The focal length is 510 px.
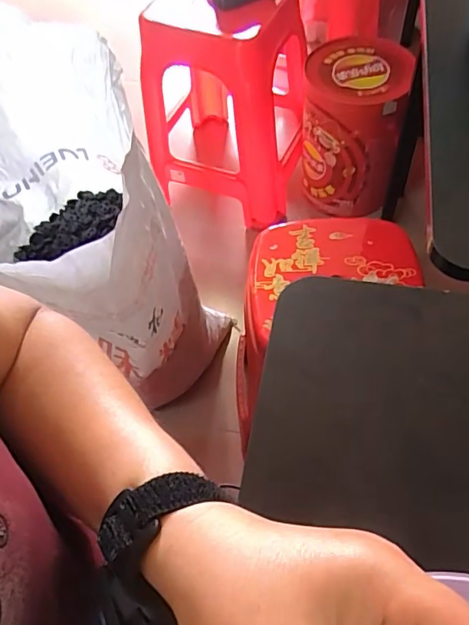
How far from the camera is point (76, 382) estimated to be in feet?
0.974

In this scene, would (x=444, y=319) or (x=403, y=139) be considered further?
(x=403, y=139)

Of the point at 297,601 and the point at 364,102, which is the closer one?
the point at 297,601

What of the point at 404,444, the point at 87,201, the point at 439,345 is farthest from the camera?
the point at 87,201

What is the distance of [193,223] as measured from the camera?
1377 millimetres

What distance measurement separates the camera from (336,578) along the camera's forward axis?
0.547 feet

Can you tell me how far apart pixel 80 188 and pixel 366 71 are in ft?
2.211

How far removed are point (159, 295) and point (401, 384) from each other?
1.340ft

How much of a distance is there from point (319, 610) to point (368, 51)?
124.6 centimetres

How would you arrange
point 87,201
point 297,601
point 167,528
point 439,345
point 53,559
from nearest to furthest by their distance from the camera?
point 297,601 < point 167,528 < point 53,559 < point 439,345 < point 87,201

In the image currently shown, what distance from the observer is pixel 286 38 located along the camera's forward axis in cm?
115.9

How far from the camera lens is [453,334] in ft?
1.152

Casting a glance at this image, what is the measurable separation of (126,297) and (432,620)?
49.3cm

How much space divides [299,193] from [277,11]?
443 mm

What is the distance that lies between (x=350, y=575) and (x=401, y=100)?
1.112m

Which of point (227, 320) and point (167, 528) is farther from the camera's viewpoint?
point (227, 320)

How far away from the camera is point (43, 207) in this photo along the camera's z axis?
0.878 metres

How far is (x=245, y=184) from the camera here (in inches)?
49.60

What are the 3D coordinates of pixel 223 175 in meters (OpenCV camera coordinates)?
(-0.023, -0.326, 1.263)

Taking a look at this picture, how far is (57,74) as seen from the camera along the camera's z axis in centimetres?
67.8

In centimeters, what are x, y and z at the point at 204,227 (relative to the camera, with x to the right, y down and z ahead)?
(-7.4, -21.8, 137.6)

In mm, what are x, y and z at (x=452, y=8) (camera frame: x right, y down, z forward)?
(431, -595, 1029)

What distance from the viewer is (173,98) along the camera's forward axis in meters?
1.300
